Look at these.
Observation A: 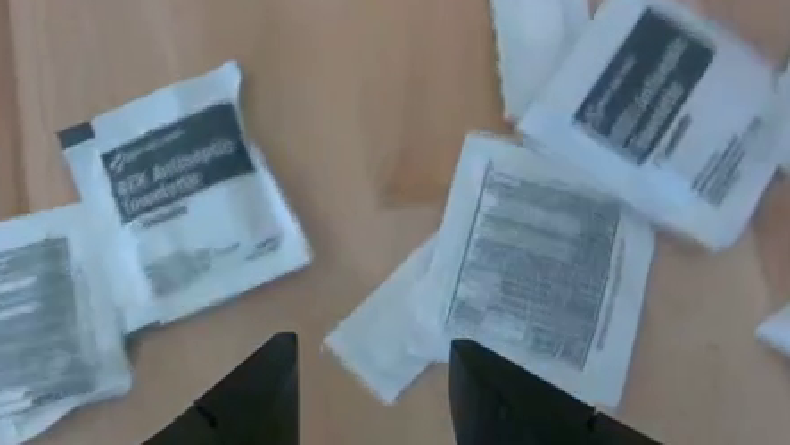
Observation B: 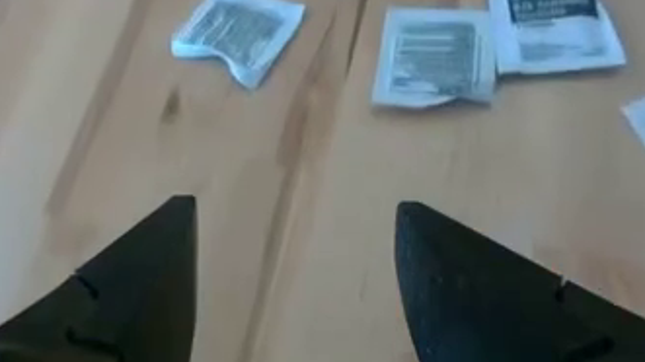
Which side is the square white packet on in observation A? left
